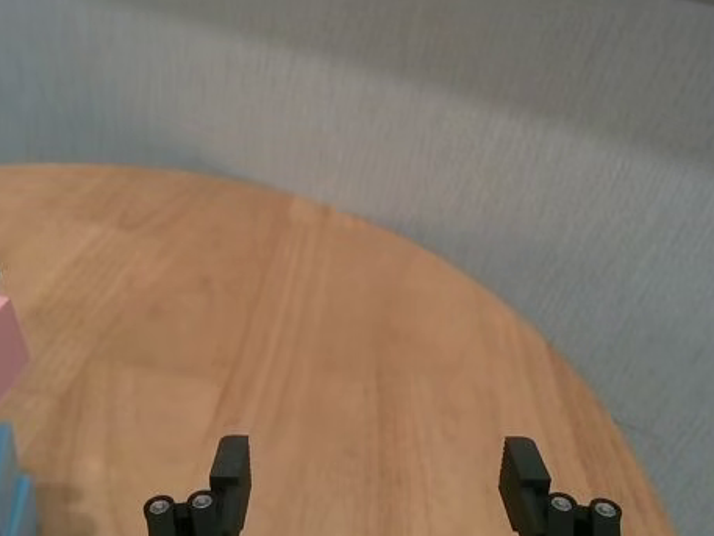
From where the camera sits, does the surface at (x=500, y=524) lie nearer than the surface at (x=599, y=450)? Yes
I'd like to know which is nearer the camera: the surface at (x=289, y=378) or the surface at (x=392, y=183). The surface at (x=289, y=378)
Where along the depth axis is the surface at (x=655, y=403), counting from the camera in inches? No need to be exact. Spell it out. Twenty inches
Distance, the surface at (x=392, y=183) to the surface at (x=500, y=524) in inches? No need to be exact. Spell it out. Eleven inches
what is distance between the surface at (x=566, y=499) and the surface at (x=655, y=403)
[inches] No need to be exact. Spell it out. Seventeen inches
